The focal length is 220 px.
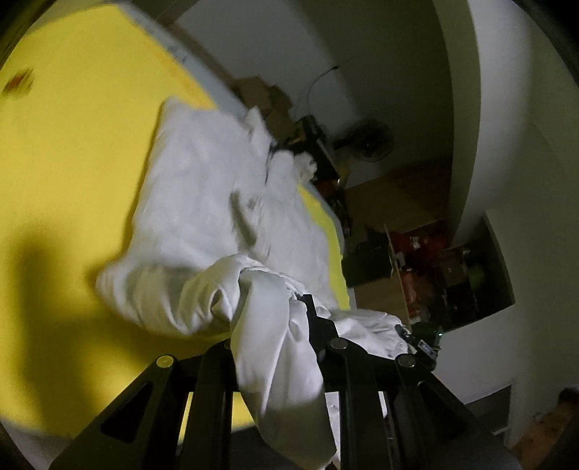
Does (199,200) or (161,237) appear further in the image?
(199,200)

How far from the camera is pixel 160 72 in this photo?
297 mm

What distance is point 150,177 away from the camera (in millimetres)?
219

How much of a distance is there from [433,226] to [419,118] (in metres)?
1.182

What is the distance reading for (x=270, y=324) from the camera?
0.260 ft

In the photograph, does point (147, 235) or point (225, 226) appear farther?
point (225, 226)

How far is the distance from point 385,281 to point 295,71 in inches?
77.01

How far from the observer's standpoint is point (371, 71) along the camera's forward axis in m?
1.382

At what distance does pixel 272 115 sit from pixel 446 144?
2243 mm

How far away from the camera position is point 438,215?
78.44 inches

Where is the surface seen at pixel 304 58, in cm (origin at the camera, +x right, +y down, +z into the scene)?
(14.7, -146.1, 129.9)

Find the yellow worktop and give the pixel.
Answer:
[72,145]

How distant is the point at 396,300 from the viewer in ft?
5.596

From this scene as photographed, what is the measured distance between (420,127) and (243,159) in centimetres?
239.5

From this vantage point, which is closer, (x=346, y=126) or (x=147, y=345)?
(x=147, y=345)

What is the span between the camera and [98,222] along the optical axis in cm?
17.6

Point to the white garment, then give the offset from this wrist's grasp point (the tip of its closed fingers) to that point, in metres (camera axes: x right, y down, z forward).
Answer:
(202, 188), offset (-0.122, -0.115, 0.172)

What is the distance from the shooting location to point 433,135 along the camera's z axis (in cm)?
195.4

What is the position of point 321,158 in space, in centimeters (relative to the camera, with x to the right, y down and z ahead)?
(30.4, -72.0, 179.1)
